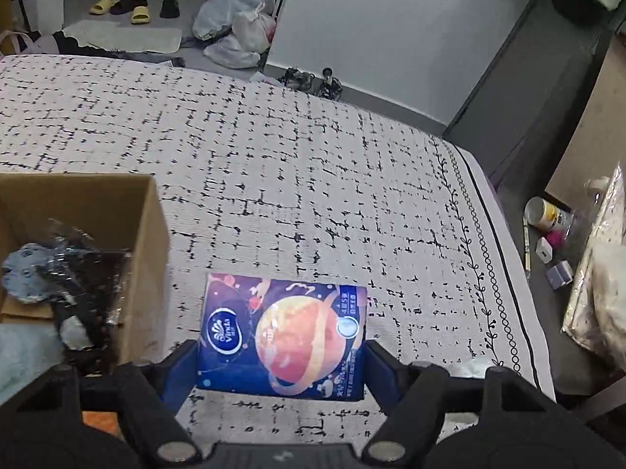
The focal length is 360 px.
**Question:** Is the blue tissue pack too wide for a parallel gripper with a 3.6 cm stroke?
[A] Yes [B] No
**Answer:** A

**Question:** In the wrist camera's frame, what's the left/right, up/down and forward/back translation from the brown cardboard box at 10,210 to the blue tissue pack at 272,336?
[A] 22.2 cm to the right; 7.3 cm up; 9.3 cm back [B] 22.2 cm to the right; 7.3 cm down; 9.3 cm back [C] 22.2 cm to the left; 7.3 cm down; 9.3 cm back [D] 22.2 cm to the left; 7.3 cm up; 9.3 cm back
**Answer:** B

